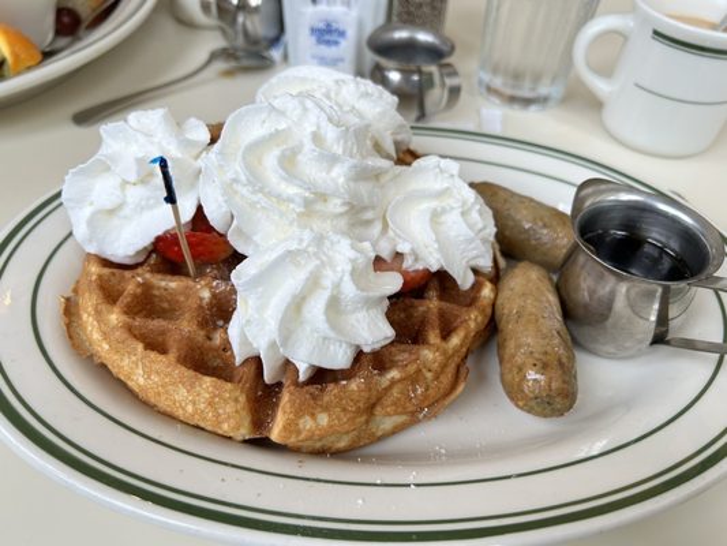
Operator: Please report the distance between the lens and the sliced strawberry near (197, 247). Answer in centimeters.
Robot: ~45.0 cm.
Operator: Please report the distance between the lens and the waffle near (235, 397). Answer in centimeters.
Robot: ~40.5 cm.
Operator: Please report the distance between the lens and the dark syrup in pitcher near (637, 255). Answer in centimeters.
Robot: ~47.8 cm.
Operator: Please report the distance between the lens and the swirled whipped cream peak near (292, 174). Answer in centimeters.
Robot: ~43.0 cm.
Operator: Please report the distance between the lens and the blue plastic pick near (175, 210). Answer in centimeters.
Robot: ~42.4 cm.
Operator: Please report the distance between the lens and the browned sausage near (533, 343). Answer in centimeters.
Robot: ~43.1 cm.
